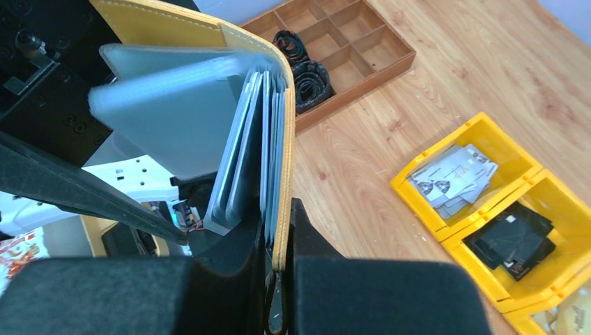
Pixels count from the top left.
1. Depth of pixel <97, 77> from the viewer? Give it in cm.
14.7
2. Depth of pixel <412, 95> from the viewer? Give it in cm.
58.3
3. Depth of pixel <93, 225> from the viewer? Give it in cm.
52.1
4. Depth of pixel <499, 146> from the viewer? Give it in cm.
47.4
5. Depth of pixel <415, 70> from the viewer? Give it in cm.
60.1
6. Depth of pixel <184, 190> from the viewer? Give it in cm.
41.7
